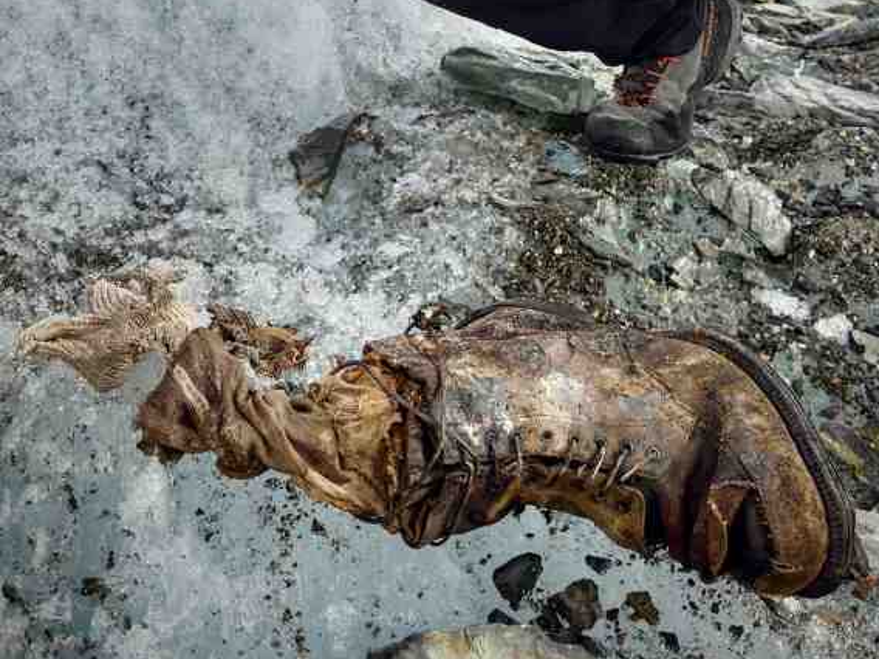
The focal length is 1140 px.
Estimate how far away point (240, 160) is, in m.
1.07
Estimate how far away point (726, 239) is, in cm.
109.8
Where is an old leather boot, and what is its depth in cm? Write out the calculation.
Position in the image: (540, 441)
Opposite edges: (157, 392), (837, 484)
Apparent size = sqrt((837 - 157)**2 + (484 - 392)**2) = 686 px
Actual size ~ 45.4 cm
Depth = focal length * actual size / apparent size = 1140 * 45.4 / 686 = 75.4 cm
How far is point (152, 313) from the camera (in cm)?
70.9
